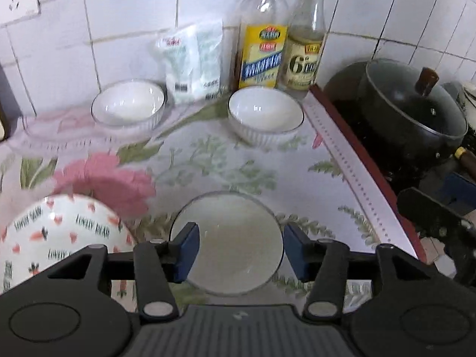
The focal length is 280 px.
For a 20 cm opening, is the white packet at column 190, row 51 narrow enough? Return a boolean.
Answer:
true
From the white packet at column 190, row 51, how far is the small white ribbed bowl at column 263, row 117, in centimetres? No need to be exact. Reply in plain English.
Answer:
Somewhere around 17 cm.
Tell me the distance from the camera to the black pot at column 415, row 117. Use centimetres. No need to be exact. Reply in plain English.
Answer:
43 cm.
